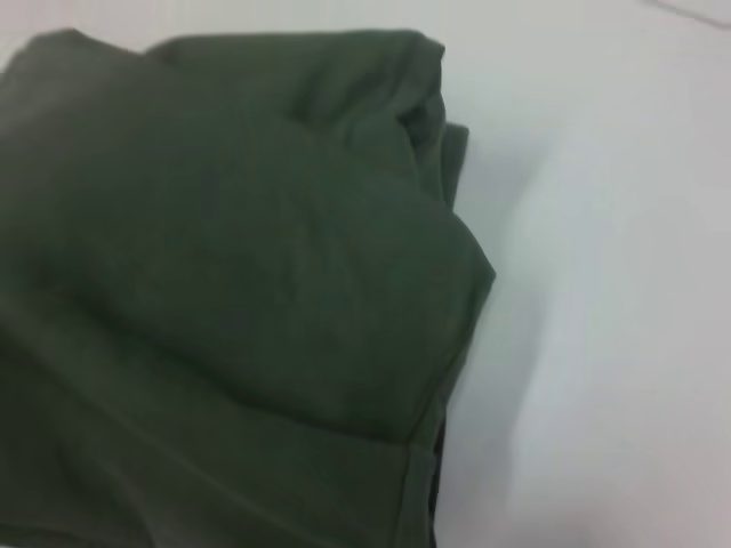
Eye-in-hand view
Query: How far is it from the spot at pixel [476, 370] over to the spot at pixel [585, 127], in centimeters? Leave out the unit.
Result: 14.1
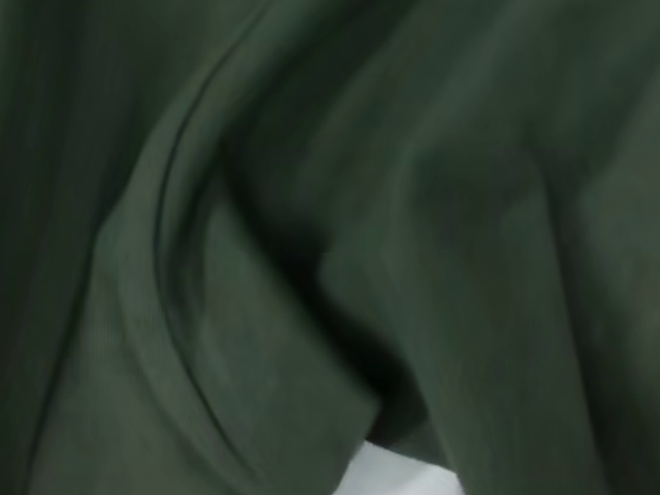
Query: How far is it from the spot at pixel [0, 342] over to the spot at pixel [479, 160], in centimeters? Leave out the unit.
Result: 9.6
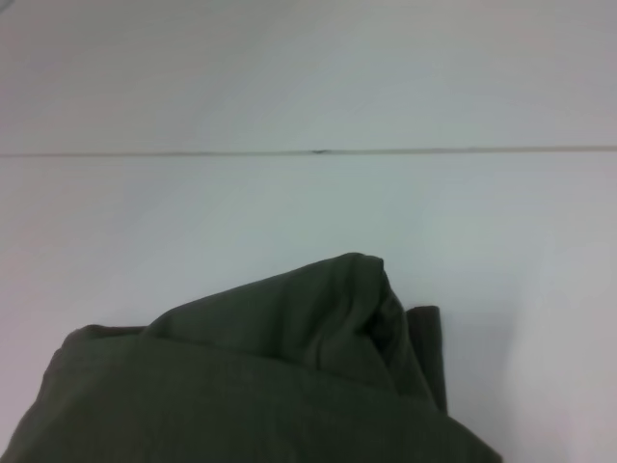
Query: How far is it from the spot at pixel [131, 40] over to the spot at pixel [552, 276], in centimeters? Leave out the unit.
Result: 55.7
